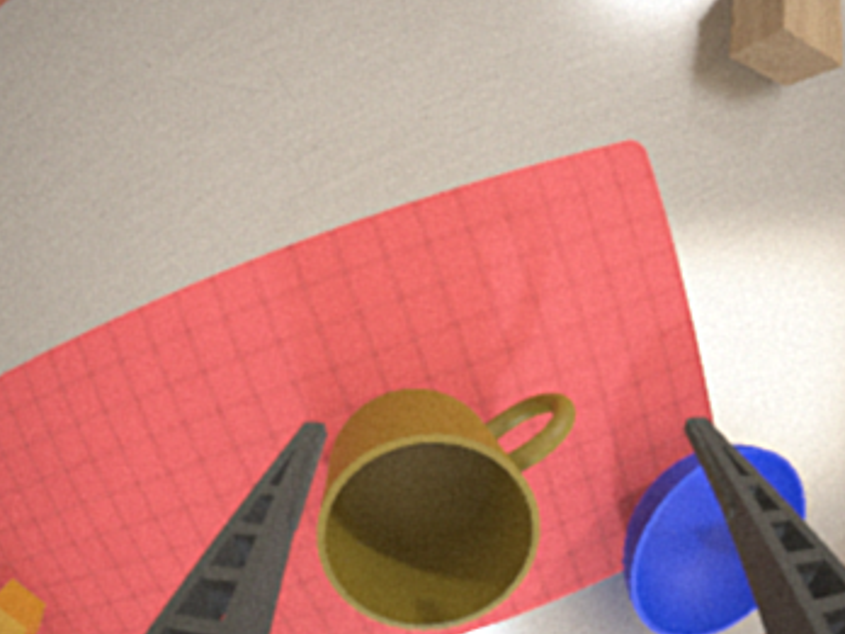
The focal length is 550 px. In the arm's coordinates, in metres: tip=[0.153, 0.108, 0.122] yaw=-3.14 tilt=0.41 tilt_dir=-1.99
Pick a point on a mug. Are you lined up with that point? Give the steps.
Mug: pixel (433, 506)
Where the gripper would land: (445, 355)
Error right in the image ≈ -0.008 m
Error up in the image ≈ -0.079 m
Image right, in the arm's axes = (cos(yaw), sin(yaw)) = (cos(-3.14), sin(-3.14)) = (-1.000, -0.002)
Image up, in the arm's axes = (-sin(yaw), cos(yaw)) = (0.002, -1.000)
Move = error right × image right + error up × image up = -0.008 × (-1.000, -0.002) + (-0.079) × (0.002, -1.000) = (0.008, 0.079) m
Target = tip + move = (0.153, 0.108) + (0.008, 0.079) = (0.161, 0.187) m
Distance to move = √(0.008² + 0.079²) = 0.079 m
Lined up (within 0.02 m)? 0.079 ≥ 0.02, so no
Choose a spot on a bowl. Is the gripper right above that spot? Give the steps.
Bowl: pixel (693, 550)
Where the gripper would land: (445, 355)
Error right in the image ≈ 0.155 m
Error up in the image ≈ -0.130 m
Image right, in the arm's axes = (cos(yaw), sin(yaw)) = (cos(-3.14), sin(-3.14)) = (-1.000, -0.002)
Image up, in the arm's axes = (-sin(yaw), cos(yaw)) = (0.002, -1.000)
Move = error right × image right + error up × image up = 0.155 × (-1.000, -0.002) + (-0.130) × (0.002, -1.000) = (-0.155, 0.130) m
Target = tip + move = (0.153, 0.108) + (-0.155, 0.130) = (-0.002, 0.238) m
Distance to move = √((-0.155)² + 0.130²) = 0.202 m
Lined up (within 0.02 m)? 0.202 ≥ 0.02, so no
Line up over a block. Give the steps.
Block: pixel (787, 15)
Where the gripper would land: (445, 355)
Error right in the image ≈ 0.179 m
Error up in the image ≈ 0.187 m
Image right, in the arm's axes = (cos(yaw), sin(yaw)) = (cos(-3.14), sin(-3.14)) = (-1.000, -0.002)
Image up, in the arm's axes = (-sin(yaw), cos(yaw)) = (0.002, -1.000)
Move = error right × image right + error up × image up = 0.179 × (-1.000, -0.002) + 0.187 × (0.002, -1.000) = (-0.179, -0.187) m
Target = tip + move = (0.153, 0.108) + (-0.179, -0.187) = (-0.026, -0.079) m
Distance to move = √((-0.179)² + (-0.187)²) = 0.259 m
Lined up before the move (within 0.02 m)? 0.259 ≥ 0.02, so no
